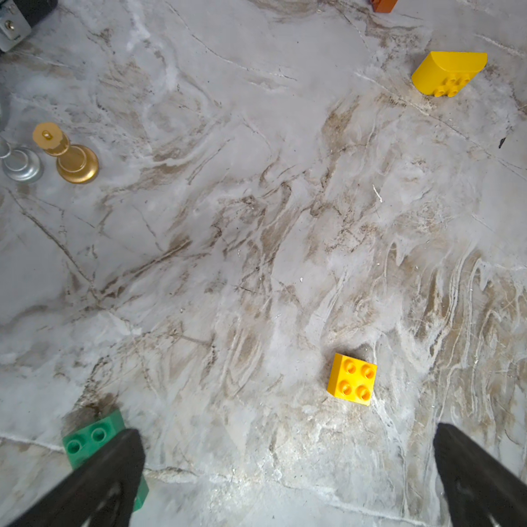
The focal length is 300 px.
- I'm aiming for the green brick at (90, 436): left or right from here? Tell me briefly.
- Left, no doubt.
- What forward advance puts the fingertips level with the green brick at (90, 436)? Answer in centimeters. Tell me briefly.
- Roughly 7.1 centimetres.
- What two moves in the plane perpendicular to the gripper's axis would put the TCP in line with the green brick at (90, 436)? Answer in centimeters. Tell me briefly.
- The gripper should go 13.5 centimetres left and 9.6 centimetres down.
